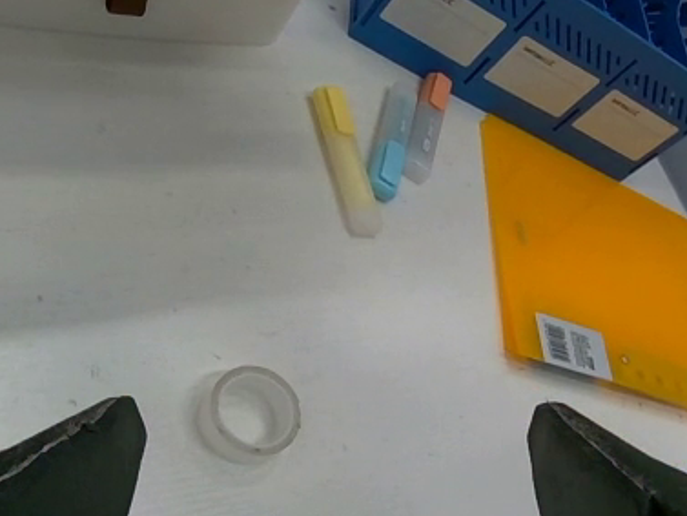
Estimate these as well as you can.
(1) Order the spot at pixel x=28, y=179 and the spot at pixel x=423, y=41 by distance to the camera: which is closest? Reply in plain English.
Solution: The spot at pixel x=28, y=179 is the nearer one.
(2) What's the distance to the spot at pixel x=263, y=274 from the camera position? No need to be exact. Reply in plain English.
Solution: It's 43 centimeters away.
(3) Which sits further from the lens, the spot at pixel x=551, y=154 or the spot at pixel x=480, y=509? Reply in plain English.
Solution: The spot at pixel x=551, y=154 is the farther one.
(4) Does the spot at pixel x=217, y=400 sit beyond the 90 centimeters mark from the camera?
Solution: No.
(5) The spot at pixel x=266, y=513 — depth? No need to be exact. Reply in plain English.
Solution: About 36 centimeters.
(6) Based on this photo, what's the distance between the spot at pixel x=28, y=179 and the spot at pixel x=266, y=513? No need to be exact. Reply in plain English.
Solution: The distance is about 22 centimeters.
